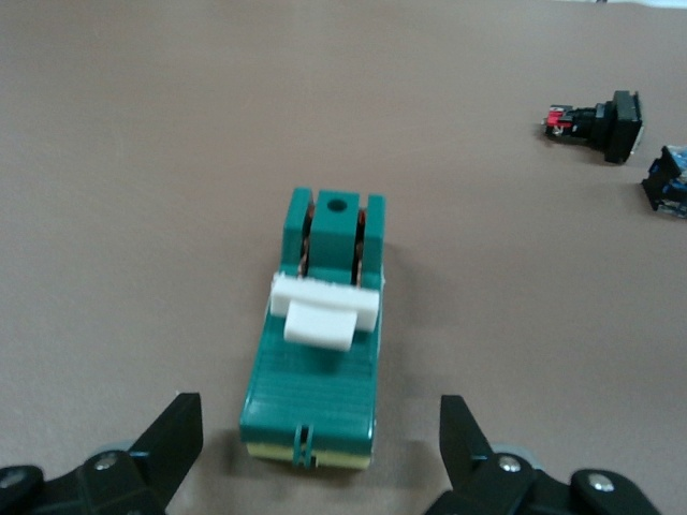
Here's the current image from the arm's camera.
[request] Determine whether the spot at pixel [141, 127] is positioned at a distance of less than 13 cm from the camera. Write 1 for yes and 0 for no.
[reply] 0
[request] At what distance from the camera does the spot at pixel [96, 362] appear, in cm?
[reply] 17.3 cm
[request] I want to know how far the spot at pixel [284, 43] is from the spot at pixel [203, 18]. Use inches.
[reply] 4.6 in
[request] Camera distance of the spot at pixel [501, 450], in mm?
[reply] 158 mm
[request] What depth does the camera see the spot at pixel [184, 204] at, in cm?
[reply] 24.6 cm
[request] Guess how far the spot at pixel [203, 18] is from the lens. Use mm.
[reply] 466 mm
